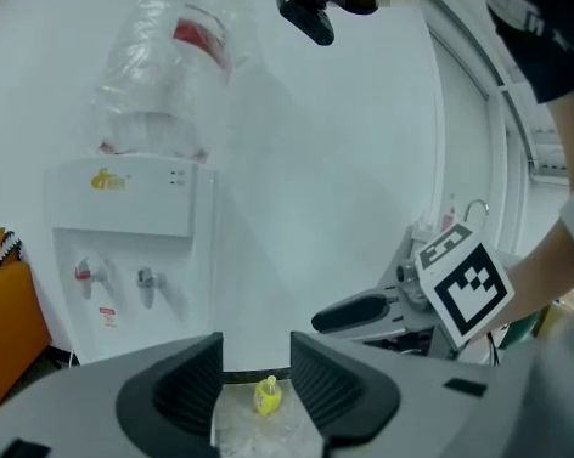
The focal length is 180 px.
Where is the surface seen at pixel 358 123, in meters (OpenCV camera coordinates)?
(0.266, -0.383, 0.616)

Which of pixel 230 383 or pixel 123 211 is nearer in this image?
pixel 123 211

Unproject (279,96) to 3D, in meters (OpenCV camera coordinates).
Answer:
(-0.013, -0.415, 0.510)

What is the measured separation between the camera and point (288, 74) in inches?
19.97

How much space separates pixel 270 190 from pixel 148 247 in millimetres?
387

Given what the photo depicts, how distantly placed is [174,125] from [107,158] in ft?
0.44

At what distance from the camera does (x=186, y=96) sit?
25.3cm

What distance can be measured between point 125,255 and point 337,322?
327mm

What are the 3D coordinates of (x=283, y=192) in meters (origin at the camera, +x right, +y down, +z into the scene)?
(-0.008, -0.113, 0.566)

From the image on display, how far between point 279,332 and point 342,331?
1.866 ft

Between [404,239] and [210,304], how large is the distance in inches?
33.28

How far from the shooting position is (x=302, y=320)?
0.67 metres

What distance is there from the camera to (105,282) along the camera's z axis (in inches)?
8.23

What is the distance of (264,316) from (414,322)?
1.842 feet

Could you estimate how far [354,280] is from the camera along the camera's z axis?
2.355 ft

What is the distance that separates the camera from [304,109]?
1.785ft

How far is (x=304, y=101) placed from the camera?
540 millimetres

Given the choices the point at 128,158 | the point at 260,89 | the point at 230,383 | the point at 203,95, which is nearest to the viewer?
the point at 128,158

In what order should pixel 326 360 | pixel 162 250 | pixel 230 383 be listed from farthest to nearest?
1. pixel 230 383
2. pixel 162 250
3. pixel 326 360

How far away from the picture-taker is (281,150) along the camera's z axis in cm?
54.2

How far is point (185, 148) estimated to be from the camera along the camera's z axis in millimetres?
293

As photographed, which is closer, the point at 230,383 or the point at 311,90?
the point at 311,90

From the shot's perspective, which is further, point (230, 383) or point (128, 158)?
point (230, 383)
